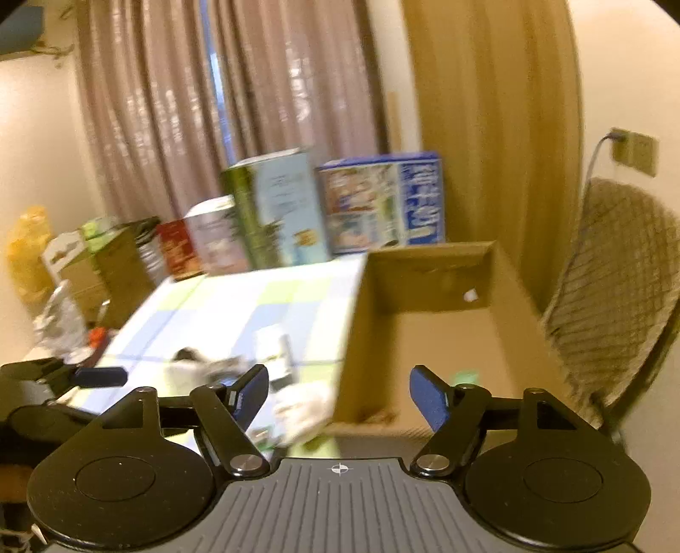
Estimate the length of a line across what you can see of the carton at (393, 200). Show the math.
True span ≈ 27.3 cm
Endpoints: (326, 207), (442, 195)
Span in pixels = √((442 - 326)² + (207 - 195)²) = 117 px
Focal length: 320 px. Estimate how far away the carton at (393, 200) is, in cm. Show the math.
Distance from the camera = focal length · true span / span in pixels = 320 · 27.3 / 117 = 74.7 cm
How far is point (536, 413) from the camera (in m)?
0.07
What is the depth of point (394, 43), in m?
0.74
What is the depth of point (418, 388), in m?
0.12
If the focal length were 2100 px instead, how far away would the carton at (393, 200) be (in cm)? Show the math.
Distance from the camera = focal length · true span / span in pixels = 2100 · 27.3 / 117 = 490.0 cm
